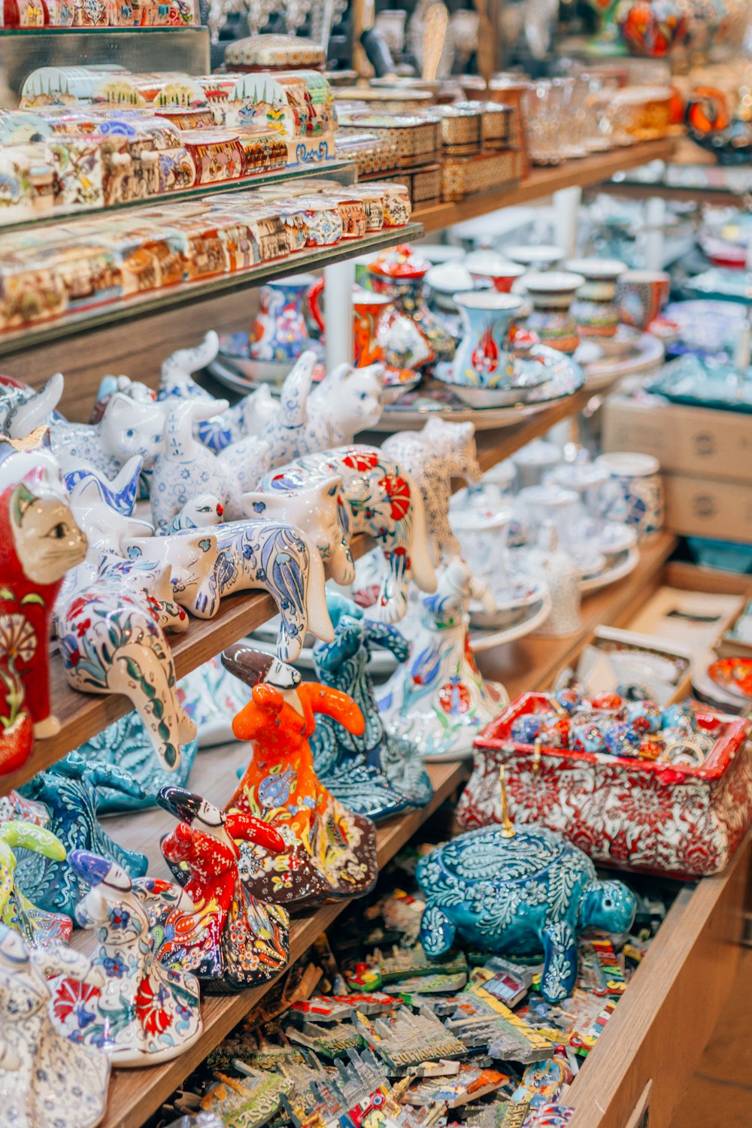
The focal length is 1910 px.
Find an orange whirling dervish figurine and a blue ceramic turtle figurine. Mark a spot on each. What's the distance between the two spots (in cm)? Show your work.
Orange whirling dervish figurine: at (297, 787), depth ≈ 114.2 cm
Blue ceramic turtle figurine: at (520, 899), depth ≈ 118.2 cm
Gap across the image ≈ 15.5 cm
Depth gap = 118.2 − 114.2 = 4.0 cm
Total distance = √(gap across the image² + depth gap²) = √(15.5² + 4.0²) = 16.0 cm
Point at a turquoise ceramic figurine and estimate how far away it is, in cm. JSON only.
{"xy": [369, 753], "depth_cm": 125.4}
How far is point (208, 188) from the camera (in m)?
1.025
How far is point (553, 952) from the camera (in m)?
1.173
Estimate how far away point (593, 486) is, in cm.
177.7
